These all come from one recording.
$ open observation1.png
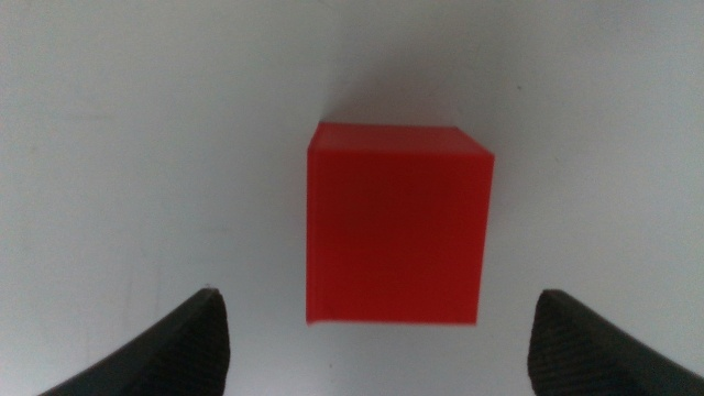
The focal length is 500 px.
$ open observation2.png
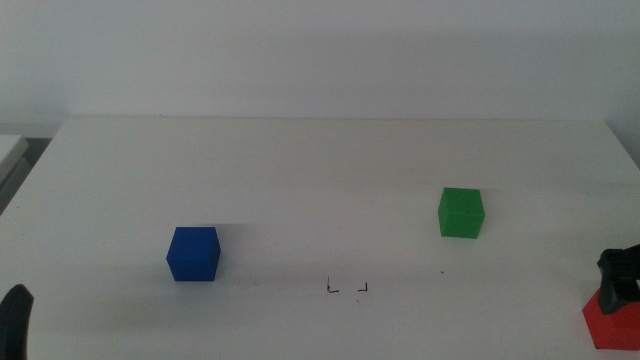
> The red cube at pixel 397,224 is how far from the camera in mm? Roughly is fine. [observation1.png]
Around 138 millimeters.
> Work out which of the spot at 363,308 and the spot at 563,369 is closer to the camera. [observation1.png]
The spot at 563,369.
